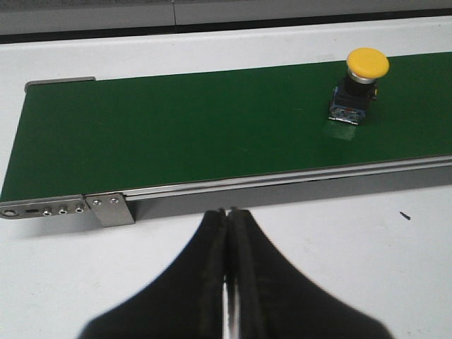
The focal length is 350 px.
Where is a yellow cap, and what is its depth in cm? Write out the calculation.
Position in the image: (368, 63)
Edge pixels: (347, 63), (388, 63)
Size in the image = 388 - 347 = 41 px
True size ≈ 3.7 cm
Depth = focal length * true size / size in the image = 350 * 3.7 / 41 = 31.6 cm
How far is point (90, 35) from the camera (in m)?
0.550
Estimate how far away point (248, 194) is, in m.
0.402
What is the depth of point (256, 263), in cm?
7.9
